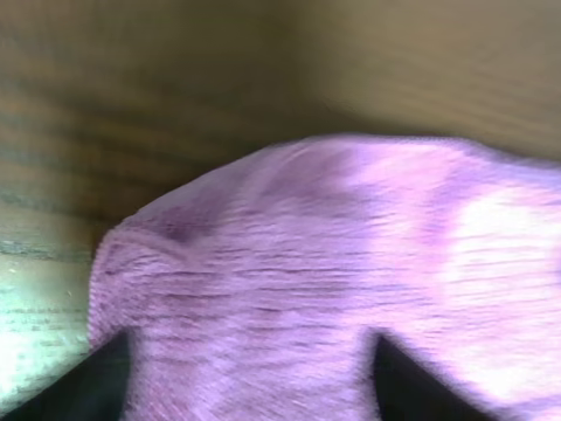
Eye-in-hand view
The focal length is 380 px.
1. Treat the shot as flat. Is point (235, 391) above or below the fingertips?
Point (235, 391) appears below the fingertips in the shot.
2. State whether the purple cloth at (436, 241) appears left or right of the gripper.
Right!
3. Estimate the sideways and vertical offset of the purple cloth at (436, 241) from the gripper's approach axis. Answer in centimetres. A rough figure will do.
It's 9 centimeters to the right and 2 centimeters down in the gripper's frame.
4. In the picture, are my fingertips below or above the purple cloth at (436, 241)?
In the picture, the fingertips are below the purple cloth at (436, 241).
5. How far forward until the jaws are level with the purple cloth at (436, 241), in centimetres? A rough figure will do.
9 centimeters or so.
